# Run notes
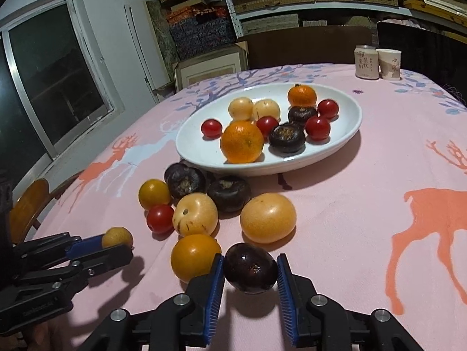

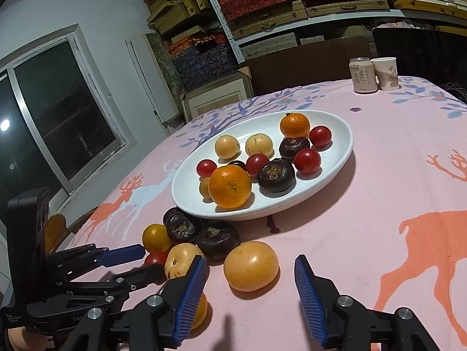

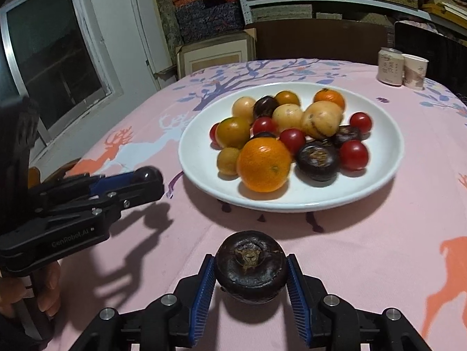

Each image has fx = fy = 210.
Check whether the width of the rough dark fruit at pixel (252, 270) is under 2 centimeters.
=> no
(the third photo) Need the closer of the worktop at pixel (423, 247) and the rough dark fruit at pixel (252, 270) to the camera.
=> the rough dark fruit
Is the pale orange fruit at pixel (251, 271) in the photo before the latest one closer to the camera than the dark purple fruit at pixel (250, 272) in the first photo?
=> no
